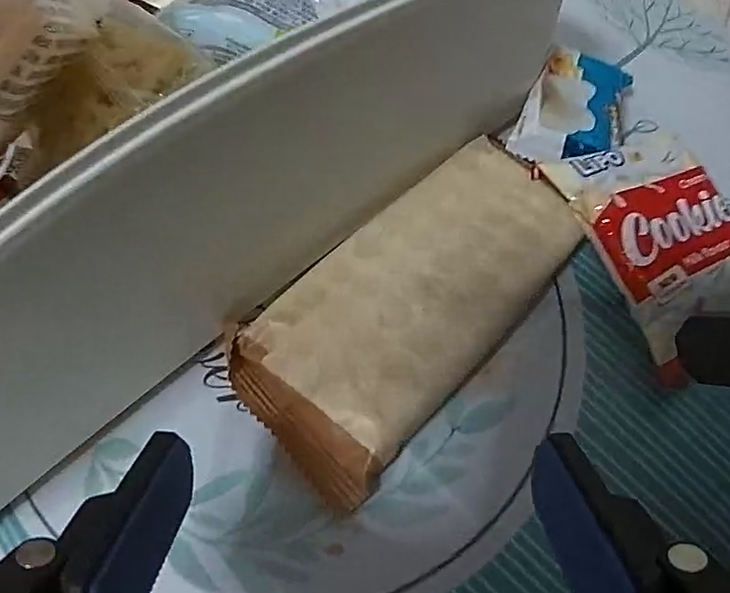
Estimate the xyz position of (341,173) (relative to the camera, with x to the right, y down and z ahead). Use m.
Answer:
(-0.007, -0.034, 0.154)

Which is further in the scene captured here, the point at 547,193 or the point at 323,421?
the point at 547,193

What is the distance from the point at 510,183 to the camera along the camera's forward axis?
0.595 ft

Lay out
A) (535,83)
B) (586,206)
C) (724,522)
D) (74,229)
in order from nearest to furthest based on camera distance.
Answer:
(74,229) < (724,522) < (586,206) < (535,83)

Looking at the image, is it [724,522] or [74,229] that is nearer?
[74,229]

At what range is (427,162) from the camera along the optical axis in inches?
7.27

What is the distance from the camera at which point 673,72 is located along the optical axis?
0.807 feet

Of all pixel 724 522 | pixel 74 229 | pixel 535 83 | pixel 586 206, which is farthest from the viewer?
pixel 535 83

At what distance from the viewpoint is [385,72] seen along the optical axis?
5.36 inches

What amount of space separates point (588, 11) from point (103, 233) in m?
0.29

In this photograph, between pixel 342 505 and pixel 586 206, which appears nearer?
pixel 342 505

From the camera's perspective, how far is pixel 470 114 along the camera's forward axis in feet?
0.60

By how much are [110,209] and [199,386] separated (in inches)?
2.90

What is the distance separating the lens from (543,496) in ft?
0.34

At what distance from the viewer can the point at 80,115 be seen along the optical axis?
0.16 metres

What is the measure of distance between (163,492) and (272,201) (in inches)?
2.99

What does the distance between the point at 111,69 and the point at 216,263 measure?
0.289 ft

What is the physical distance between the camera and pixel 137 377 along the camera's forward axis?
0.15 m

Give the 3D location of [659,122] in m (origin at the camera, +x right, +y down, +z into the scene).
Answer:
(0.134, -0.079, 0.223)

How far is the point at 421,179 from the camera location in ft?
0.62

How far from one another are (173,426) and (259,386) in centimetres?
3.1

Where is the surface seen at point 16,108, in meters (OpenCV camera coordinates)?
(-0.094, -0.051, 0.125)

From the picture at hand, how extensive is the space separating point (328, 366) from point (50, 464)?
87 millimetres
